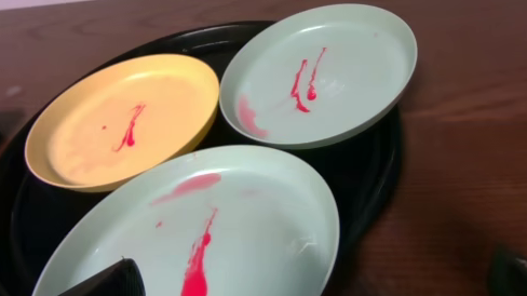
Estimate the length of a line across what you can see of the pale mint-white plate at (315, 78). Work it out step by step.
Physical span ≈ 18.0 cm
Opposite edges: (223, 115), (415, 38)
Apparent span = √((415 − 223)² + (115 − 38)²) = 207 px
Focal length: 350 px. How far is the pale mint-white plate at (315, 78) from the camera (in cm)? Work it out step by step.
Distance = focal length × physical span / apparent span = 350 × 18.0 / 207 = 30.4 cm
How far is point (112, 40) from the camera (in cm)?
48.9
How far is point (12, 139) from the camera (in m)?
0.33
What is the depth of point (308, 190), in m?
0.24
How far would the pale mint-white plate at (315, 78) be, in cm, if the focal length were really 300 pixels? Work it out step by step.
Distance = focal length × physical span / apparent span = 300 × 18.0 / 207 = 26.1 cm
